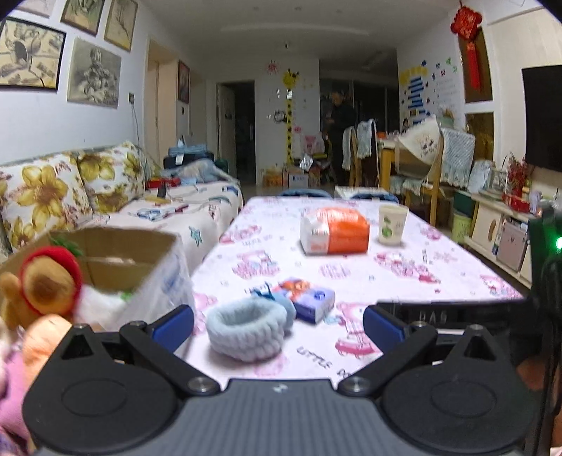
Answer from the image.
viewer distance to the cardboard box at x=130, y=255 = 22.6 cm
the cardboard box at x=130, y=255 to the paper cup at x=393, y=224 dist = 40.8 cm
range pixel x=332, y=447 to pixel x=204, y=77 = 411.7 cm
